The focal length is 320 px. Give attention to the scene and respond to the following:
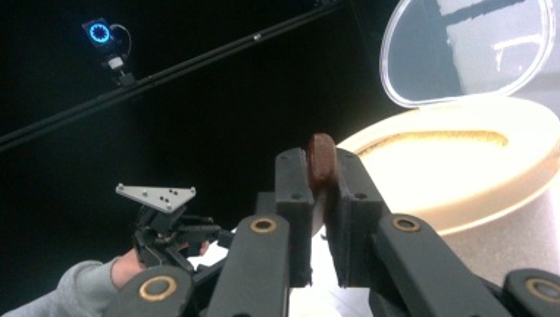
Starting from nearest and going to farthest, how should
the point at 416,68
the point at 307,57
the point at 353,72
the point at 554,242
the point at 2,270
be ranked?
the point at 554,242
the point at 416,68
the point at 2,270
the point at 307,57
the point at 353,72

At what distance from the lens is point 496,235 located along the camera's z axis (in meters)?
0.200

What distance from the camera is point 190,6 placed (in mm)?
1139

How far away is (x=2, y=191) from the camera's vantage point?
980mm

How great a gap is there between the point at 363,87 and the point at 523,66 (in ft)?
4.346

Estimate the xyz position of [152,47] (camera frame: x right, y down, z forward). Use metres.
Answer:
(-0.441, -0.383, 1.102)

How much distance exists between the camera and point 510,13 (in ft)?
0.796

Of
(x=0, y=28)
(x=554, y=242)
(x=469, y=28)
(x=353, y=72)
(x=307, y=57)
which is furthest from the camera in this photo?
(x=353, y=72)

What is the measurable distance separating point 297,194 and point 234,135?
1209 millimetres

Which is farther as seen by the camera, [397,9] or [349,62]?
[349,62]

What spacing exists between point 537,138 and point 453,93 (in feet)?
0.337

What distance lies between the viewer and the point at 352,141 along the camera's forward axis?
0.355 metres

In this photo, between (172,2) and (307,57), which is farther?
(307,57)

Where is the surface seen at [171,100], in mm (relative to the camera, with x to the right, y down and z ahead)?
(-392, -209, 1153)

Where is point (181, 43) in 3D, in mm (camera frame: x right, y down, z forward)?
(-352, -413, 1143)

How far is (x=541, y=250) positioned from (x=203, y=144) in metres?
1.122

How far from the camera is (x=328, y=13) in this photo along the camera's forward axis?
4.544 feet

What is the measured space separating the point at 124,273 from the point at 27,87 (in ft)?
2.878

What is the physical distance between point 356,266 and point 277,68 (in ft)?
4.264

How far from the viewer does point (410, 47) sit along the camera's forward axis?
0.331 metres

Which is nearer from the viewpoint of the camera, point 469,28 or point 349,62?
point 469,28

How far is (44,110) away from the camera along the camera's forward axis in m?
0.998

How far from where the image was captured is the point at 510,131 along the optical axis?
0.750ft
